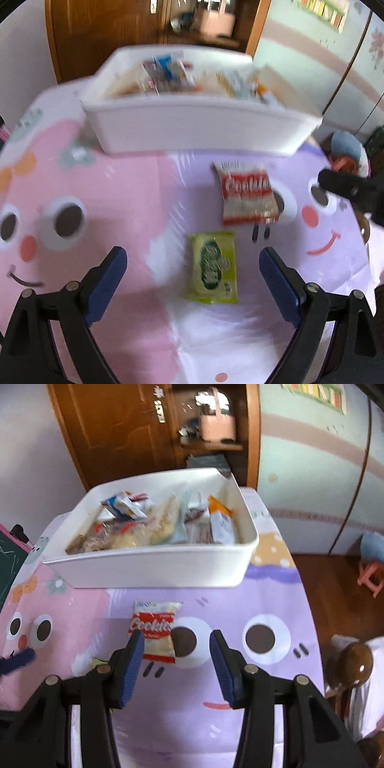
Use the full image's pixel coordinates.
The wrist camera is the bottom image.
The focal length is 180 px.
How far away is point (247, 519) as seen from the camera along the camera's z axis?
228 millimetres

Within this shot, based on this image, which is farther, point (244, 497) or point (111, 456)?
point (111, 456)

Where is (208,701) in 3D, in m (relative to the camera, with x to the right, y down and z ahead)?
(0.021, 0.138, 0.164)

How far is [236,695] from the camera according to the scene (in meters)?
0.06

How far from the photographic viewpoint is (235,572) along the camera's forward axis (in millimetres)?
222

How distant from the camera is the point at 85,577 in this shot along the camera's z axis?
0.787 feet

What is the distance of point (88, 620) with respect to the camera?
0.773ft

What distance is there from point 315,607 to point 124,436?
178.0 centimetres

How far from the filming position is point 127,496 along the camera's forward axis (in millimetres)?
294

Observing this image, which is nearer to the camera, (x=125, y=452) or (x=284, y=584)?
(x=284, y=584)

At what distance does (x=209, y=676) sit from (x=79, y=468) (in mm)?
1726

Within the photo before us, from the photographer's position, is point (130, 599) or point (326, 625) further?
point (326, 625)

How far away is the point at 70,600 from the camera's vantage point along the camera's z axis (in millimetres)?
261

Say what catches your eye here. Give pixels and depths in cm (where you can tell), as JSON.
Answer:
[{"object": "cookie pack", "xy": [153, 632], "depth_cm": 20.6}, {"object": "door", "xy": [105, 428]}]

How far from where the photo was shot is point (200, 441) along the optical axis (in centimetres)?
76.0

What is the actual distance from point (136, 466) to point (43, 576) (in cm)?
129.1

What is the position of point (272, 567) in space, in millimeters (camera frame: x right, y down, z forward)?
(130, -14, 270)

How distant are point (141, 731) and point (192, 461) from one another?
4.424 ft
